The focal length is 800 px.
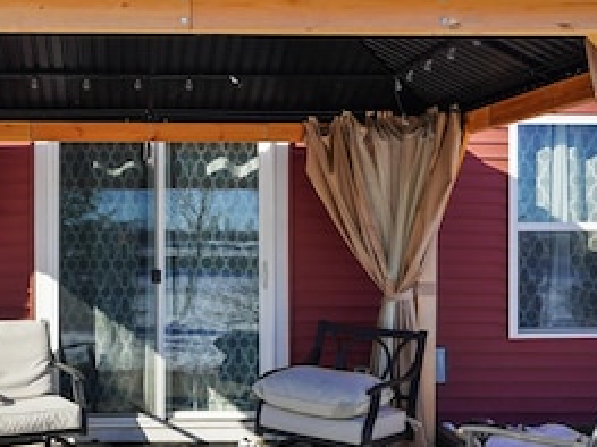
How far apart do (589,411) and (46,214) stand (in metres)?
4.03

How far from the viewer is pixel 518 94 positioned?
474cm

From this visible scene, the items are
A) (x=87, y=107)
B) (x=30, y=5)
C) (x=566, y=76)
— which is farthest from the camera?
(x=87, y=107)

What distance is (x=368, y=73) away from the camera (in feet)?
17.0

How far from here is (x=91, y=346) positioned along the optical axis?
5484 mm

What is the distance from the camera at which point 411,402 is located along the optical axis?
5207 mm

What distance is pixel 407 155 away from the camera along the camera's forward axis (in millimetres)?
5340

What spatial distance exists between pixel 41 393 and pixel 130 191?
157 cm

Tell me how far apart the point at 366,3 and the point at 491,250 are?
136 inches

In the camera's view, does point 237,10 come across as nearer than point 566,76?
Yes

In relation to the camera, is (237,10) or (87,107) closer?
(237,10)

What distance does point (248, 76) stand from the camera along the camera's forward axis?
5.13m

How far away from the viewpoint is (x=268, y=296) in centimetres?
571

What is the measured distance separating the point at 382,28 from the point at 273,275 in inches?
121

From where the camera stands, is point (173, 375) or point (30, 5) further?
point (173, 375)

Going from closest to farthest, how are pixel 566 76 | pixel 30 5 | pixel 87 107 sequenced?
pixel 30 5, pixel 566 76, pixel 87 107

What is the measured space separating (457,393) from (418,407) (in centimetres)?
66

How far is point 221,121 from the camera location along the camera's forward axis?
5462mm

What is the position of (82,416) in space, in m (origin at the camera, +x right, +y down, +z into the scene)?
(-1.26, 1.13, 4.53)

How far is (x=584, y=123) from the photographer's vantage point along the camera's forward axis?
603cm

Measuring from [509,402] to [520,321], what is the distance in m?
0.58

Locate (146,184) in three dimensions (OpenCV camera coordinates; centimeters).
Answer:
(-108, -27, 563)

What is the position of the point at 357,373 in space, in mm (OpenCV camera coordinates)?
(354, 952, 5203)
